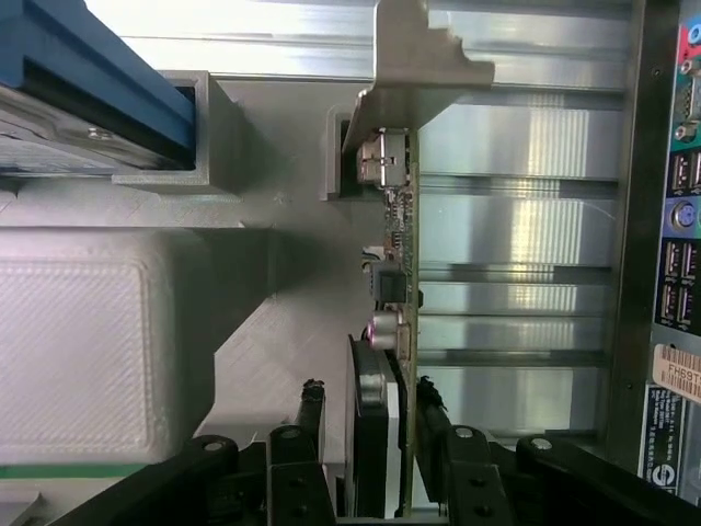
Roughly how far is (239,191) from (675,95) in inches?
7.20

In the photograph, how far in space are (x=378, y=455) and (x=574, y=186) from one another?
15.0 cm

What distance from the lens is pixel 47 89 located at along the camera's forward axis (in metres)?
0.08

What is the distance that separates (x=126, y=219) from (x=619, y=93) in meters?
0.22

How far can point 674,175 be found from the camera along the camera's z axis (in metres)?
0.17

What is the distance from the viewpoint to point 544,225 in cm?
19.6

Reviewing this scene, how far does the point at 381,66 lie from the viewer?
6.6cm

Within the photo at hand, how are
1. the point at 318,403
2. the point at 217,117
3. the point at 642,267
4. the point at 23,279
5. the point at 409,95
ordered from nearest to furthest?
1. the point at 23,279
2. the point at 409,95
3. the point at 318,403
4. the point at 217,117
5. the point at 642,267

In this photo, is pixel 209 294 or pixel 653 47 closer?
pixel 209 294

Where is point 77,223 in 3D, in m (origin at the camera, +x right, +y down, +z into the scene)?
(-0.117, -0.019, 0.184)

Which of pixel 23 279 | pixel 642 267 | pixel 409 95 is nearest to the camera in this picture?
pixel 23 279

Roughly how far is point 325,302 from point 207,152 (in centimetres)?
8.1

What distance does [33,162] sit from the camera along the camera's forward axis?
14.6 centimetres

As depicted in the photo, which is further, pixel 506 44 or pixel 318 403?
pixel 506 44

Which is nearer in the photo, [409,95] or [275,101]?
[409,95]

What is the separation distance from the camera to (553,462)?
0.09 m

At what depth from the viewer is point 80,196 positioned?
0.600 ft

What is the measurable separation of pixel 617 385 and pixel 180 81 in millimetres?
213

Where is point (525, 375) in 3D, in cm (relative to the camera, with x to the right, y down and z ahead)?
(8.3, 5.1, 20.2)

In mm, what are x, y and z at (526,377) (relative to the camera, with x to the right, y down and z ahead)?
(83, 52, 202)

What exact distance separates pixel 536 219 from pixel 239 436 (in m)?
0.17

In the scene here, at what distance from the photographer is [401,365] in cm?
12.3

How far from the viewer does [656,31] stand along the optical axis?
17.2cm
